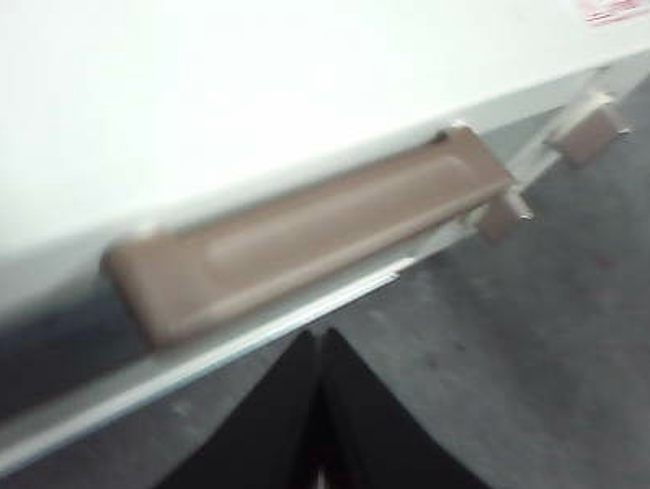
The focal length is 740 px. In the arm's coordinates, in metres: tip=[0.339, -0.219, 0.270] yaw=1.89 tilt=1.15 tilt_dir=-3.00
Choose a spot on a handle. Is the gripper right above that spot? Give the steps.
Handle: pixel (311, 229)
Where the gripper would land: (259, 443)
Error right in the picture ≈ 0.013 m
Error up in the picture ≈ 0.065 m
Picture right, in the arm's axes = (cos(yaw), sin(yaw)) = (cos(1.89), sin(1.89)) = (-0.314, 0.949)
Picture up, in the arm's axes = (-sin(yaw), cos(yaw)) = (-0.949, -0.314)
Move = error right * picture right + error up * picture up = 0.013 * (-0.314, 0.949) + 0.065 * (-0.949, -0.314) = (-0.066, -0.008) m
Goal = tip + move = (0.339, -0.219) + (-0.066, -0.008) = (0.273, -0.227) m
Distance to move = sqrt((-0.066)^2 + (-0.008)^2) = 0.066 m
Lined up (within 0.02 m)? 0.066 >= 0.02, so no
